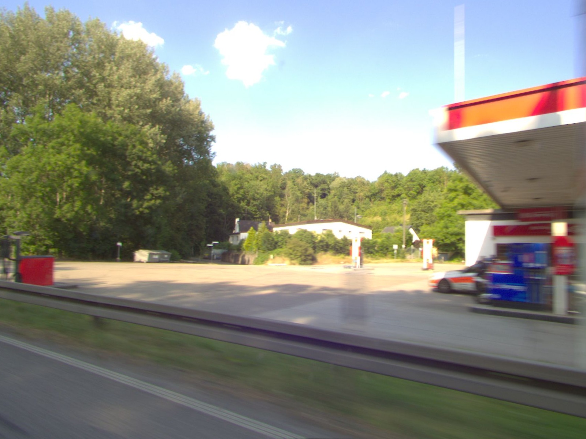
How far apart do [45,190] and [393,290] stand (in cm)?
3289

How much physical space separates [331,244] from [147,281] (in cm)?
4245

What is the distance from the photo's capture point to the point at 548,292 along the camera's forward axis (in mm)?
11050

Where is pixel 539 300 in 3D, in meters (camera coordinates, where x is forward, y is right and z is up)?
(10.11, 7.24, -2.29)

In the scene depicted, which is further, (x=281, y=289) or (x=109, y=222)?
(x=109, y=222)

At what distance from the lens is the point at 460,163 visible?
38.6 ft

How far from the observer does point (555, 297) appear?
420 inches

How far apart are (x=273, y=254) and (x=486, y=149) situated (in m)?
44.8

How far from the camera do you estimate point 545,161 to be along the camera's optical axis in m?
11.2

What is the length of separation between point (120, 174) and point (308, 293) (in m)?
33.5

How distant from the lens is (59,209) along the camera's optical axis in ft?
113

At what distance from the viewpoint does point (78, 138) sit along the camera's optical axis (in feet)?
120

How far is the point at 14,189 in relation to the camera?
115 ft

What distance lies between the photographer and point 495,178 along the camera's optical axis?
14.0 meters

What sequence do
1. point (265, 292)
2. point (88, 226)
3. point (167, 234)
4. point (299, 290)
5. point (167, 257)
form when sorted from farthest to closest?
point (167, 234)
point (167, 257)
point (88, 226)
point (299, 290)
point (265, 292)

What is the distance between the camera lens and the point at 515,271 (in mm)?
10525

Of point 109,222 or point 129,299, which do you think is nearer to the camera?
point 129,299

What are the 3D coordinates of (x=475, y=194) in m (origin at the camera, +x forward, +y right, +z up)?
(56.28, 29.37, 3.87)

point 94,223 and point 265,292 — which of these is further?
point 94,223

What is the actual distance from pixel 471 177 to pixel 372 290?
633cm

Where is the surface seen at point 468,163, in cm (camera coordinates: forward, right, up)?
(1194, 598, 184)

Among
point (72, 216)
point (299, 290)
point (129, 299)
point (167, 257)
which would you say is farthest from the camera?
point (167, 257)

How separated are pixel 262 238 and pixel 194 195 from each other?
55.2 ft
